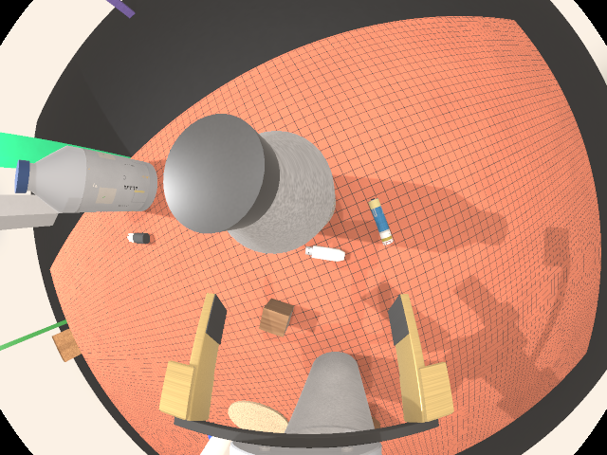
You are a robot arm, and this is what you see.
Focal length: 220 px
Less than 3 cm from the camera: is that where the bottle at (245,184) is? Write 1 for yes and 0 for no. 0
Which has more distance from the camera: the cube at (276,317) or the point at (232,24)? The point at (232,24)
Which has the larger distance to the camera, the coaster at (257,417) or the point at (107,81)? The point at (107,81)
